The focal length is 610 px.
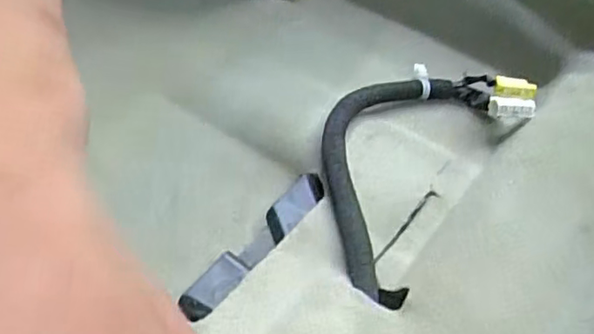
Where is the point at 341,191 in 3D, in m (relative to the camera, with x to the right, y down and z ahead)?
(0.035, 0.020, 0.482)

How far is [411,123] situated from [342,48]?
12.7 centimetres

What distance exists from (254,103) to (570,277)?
1.071 ft

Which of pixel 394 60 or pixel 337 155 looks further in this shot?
pixel 394 60

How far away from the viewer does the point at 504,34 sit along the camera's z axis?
624 millimetres

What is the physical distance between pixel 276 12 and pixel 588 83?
0.34 m

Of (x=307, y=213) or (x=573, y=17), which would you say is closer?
(x=307, y=213)

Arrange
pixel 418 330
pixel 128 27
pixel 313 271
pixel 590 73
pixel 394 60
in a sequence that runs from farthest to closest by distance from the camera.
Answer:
pixel 128 27 → pixel 394 60 → pixel 590 73 → pixel 313 271 → pixel 418 330

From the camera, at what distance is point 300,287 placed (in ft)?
1.45

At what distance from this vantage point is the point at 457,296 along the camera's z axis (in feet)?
1.39

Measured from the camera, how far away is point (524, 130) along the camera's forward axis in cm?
52.8

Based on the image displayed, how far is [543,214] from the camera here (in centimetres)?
45.5

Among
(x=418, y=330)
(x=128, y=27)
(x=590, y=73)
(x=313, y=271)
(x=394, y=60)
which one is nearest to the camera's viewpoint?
(x=418, y=330)

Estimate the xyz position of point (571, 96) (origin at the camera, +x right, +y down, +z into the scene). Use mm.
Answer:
(238, -61, 530)

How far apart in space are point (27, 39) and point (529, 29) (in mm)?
571

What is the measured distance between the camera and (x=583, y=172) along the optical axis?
473mm

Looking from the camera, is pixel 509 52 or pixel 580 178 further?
pixel 509 52

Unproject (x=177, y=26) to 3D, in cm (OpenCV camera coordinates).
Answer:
(-14.2, -16.7, 72.8)

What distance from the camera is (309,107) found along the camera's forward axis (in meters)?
0.58

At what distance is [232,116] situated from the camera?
0.61 m

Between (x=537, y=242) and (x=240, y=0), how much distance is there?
435 millimetres

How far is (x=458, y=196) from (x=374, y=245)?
83 mm

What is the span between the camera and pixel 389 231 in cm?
48.4
